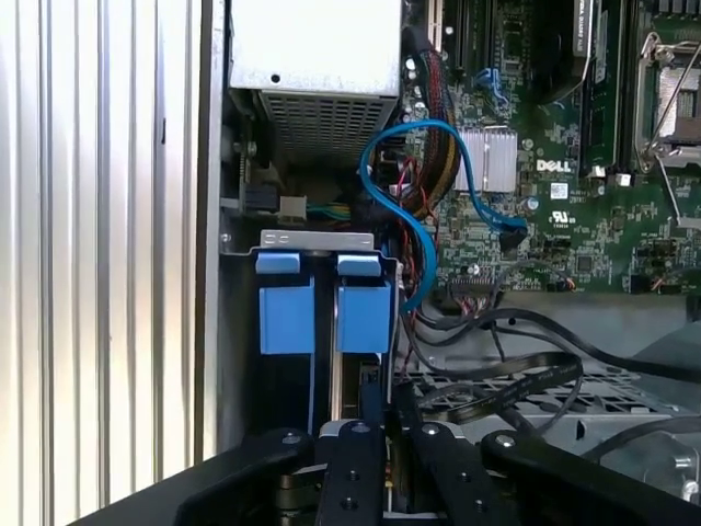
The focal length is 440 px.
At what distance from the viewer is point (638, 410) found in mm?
249

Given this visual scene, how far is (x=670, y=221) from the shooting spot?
32.7cm

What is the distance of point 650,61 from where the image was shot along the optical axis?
317 millimetres

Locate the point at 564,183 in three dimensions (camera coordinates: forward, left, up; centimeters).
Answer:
(31.5, -15.7, 6.2)

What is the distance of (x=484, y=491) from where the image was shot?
78mm

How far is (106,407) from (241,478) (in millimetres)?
280

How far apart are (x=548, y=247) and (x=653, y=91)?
5.55 inches

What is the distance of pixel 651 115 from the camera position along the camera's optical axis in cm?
31.8

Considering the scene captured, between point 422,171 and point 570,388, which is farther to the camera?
point 570,388

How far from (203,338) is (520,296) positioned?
24.9 centimetres

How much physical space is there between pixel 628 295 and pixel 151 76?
395 mm

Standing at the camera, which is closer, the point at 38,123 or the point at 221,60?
the point at 221,60

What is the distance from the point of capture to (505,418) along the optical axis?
24.1cm

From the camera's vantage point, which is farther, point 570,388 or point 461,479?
point 570,388

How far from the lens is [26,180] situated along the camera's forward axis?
0.991ft

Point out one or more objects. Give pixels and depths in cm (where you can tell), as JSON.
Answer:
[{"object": "flat black disk wire", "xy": [515, 385]}, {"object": "perforated cage", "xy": [548, 400], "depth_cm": 26.0}, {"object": "blue cable", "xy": [422, 236]}]

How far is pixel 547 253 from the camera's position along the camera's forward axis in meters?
0.32

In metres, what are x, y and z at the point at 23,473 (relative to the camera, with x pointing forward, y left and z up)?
(0.309, 0.234, -0.147)
